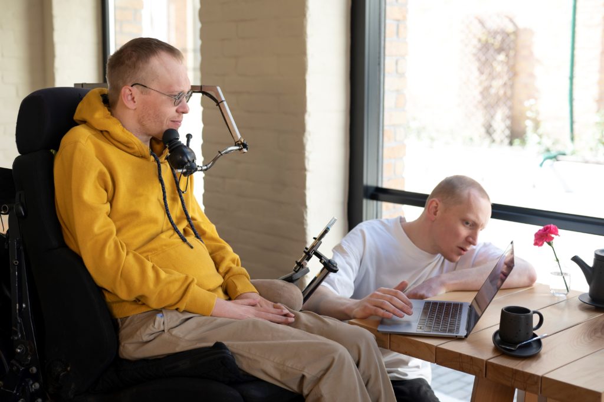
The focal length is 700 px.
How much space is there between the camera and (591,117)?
7.97ft

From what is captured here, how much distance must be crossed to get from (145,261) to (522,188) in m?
1.48

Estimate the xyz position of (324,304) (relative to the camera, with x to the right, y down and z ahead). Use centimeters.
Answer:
(7, 31, 210)

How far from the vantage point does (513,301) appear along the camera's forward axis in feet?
6.66

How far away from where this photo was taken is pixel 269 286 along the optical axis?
2.17m

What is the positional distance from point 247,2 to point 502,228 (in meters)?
1.42

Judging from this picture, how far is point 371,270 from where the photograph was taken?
2.36 m

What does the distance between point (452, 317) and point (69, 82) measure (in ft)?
11.0

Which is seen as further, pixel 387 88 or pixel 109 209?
pixel 387 88

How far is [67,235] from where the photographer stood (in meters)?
1.87

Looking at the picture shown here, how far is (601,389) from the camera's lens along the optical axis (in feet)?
4.62

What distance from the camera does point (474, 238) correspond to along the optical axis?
88.0 inches

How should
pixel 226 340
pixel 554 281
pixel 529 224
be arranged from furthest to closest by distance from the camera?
pixel 529 224
pixel 554 281
pixel 226 340

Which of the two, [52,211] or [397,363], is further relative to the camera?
[397,363]

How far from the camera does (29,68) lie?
4.39m

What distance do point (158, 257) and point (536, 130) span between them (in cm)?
147

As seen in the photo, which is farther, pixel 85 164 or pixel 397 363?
pixel 397 363

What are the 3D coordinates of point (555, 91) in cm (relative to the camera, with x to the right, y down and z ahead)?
(91, -39, 252)

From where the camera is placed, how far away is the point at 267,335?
1790mm

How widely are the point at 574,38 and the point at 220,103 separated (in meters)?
1.25

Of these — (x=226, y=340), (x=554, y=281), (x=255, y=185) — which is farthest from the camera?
(x=255, y=185)

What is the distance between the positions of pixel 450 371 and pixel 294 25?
165cm

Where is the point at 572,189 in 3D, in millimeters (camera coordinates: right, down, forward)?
(958, -42, 2484)
